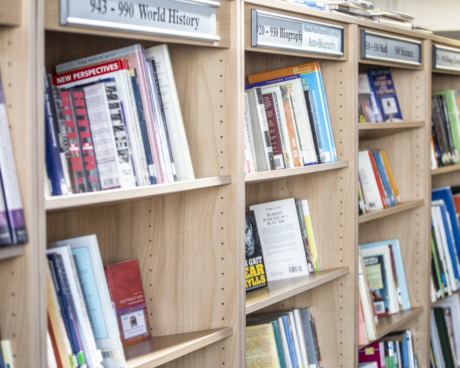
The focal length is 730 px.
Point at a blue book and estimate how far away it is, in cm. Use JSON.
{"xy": [53, 146], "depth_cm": 130.7}
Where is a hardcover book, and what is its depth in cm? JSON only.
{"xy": [128, 300], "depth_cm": 158.4}
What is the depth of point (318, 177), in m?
1.953
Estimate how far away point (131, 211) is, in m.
1.619
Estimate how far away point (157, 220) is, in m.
1.607
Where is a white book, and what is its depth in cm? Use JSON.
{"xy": [172, 111], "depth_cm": 149.7}
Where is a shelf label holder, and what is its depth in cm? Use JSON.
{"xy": [294, 33], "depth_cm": 170.0}
